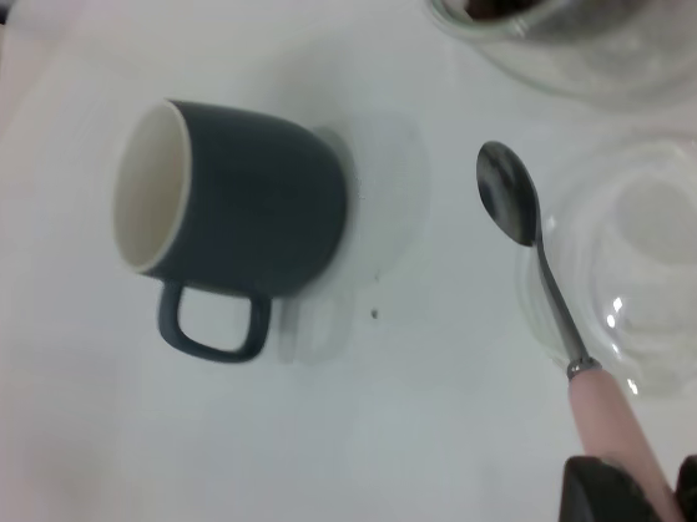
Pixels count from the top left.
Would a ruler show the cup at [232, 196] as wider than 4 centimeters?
yes
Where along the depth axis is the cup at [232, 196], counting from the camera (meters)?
~0.326 meters
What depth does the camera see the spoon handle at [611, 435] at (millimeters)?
~130 millimeters
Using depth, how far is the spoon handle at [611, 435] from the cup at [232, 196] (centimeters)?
~22.8 centimeters
